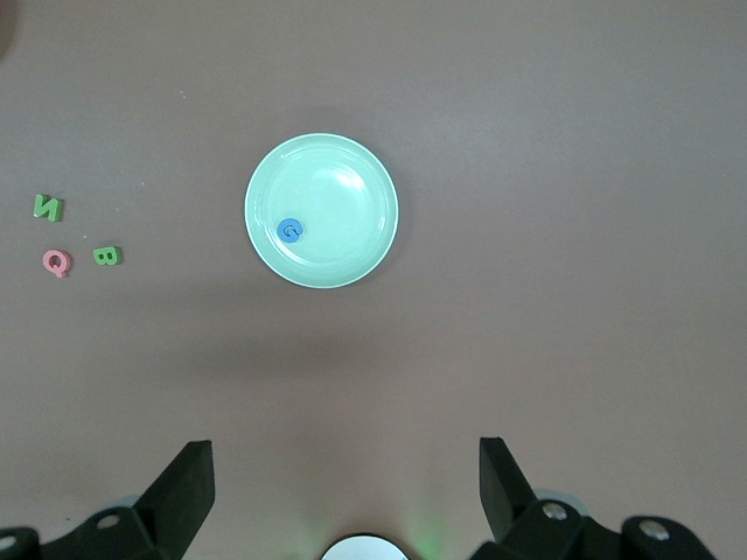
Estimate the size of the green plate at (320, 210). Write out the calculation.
Real span ≈ 19.7 cm
Opposite edges: (321, 133), (321, 287)
Span in the image = 287 − 133 = 154 px
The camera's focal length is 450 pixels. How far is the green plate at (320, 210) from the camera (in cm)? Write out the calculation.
Distance = focal length × real span ÷ span in the image = 450 × 19.7 ÷ 154 = 57.6 cm
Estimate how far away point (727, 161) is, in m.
0.584
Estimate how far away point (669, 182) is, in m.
0.590
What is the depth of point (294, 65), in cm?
57.4
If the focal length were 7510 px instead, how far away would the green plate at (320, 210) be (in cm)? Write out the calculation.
Distance = focal length × real span ÷ span in the image = 7510 × 19.7 ÷ 154 = 960.7 cm
